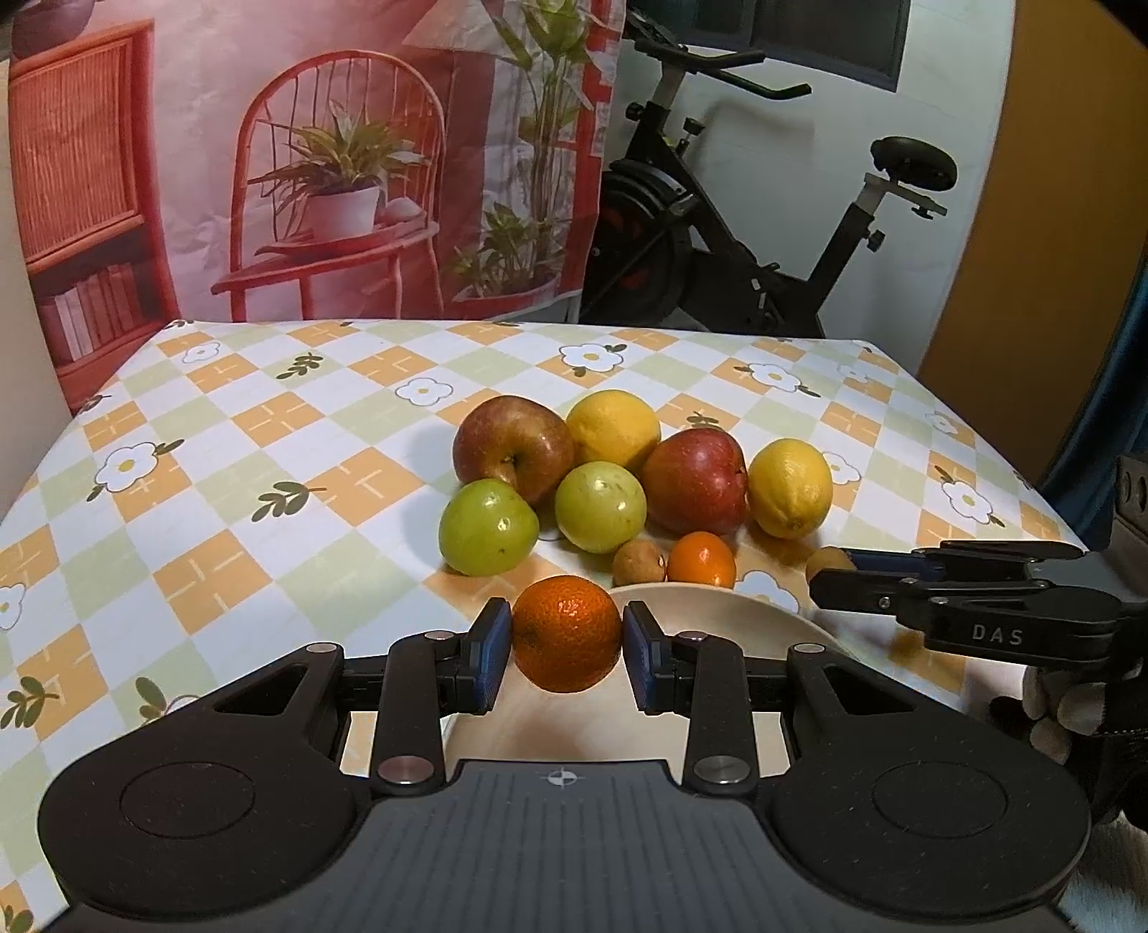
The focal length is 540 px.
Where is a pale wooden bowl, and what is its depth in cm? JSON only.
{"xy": [732, 611], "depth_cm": 23.7}
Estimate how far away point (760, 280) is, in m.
1.032
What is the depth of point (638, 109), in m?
1.135
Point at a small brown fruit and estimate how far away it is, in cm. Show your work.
Location: (639, 564)
Endpoints: (611, 564), (662, 558)
Size in the image = √((662 − 611)² + (564 − 558)²) = 51 px
Physical size ≈ 2.5 cm
Depth = focal length × physical size / size in the image = 540 × 2.5 / 51 = 26.5 cm
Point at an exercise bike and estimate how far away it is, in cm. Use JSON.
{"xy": [715, 265], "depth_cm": 123.6}
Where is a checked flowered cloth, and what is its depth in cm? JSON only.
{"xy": [252, 446], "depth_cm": 32.5}
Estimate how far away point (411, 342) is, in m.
0.460
